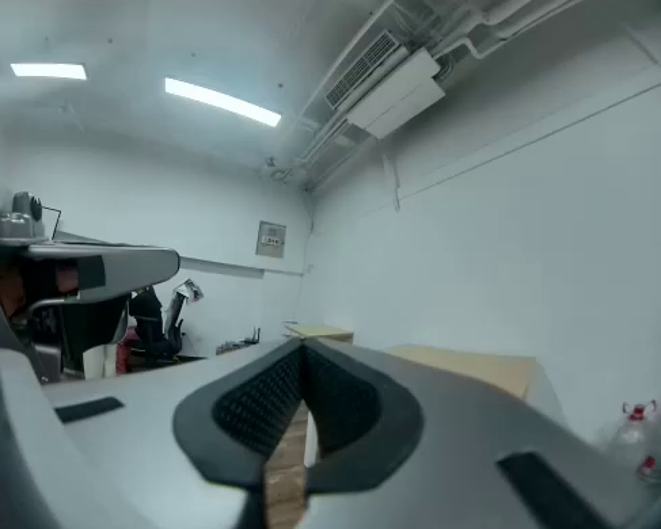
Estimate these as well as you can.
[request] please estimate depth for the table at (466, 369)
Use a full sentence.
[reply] The camera's distance to the table at (466, 369) comes out to 3.1 ft.
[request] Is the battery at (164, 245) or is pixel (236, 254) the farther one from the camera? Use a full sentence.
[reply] There isn't a battery in this view.
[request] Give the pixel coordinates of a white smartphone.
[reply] No white smartphone in view, so I can't say.
